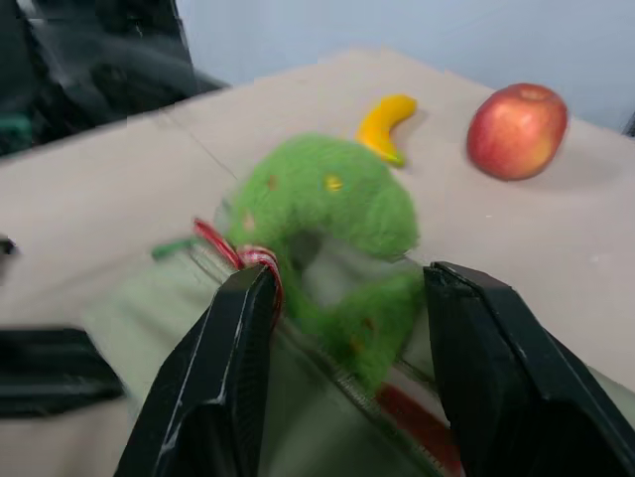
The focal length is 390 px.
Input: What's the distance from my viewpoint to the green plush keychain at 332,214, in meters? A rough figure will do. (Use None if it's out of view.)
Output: 0.11
